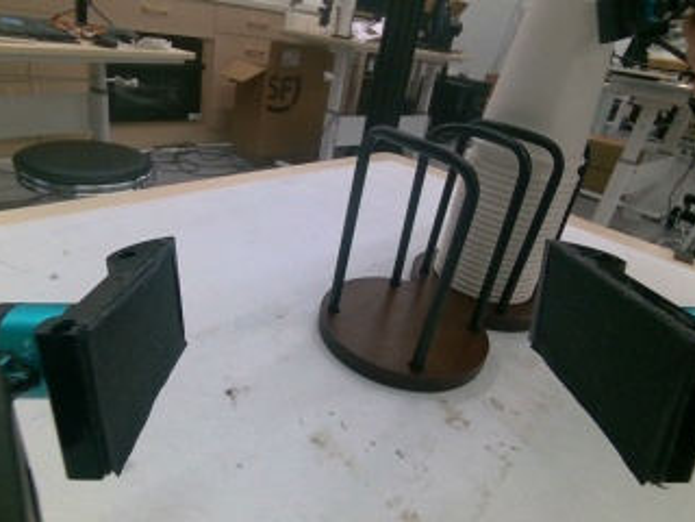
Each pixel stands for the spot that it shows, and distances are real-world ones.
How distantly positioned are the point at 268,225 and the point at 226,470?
26.7 centimetres

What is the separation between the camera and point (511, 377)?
289 millimetres

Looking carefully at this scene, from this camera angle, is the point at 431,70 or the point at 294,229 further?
the point at 431,70

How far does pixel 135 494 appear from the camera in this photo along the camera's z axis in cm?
17.2

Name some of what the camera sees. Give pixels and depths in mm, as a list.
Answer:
- holder (402, 327): 294 mm

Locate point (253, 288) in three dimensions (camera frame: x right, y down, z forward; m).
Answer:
(-0.066, 0.019, 0.324)

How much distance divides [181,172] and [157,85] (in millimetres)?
532

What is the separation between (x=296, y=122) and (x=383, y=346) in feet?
8.108

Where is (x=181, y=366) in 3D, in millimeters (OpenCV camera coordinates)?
(-87, 55, 240)

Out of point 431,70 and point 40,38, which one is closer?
point 40,38

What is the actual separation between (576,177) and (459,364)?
15.0 cm

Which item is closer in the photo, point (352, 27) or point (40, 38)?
point (40, 38)

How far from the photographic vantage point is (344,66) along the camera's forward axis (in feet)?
7.307

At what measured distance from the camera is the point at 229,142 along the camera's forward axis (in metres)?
2.803

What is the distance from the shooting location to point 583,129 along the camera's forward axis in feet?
0.996

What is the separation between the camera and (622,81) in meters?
1.875

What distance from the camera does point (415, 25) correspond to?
1.376 metres

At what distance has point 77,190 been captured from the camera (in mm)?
993
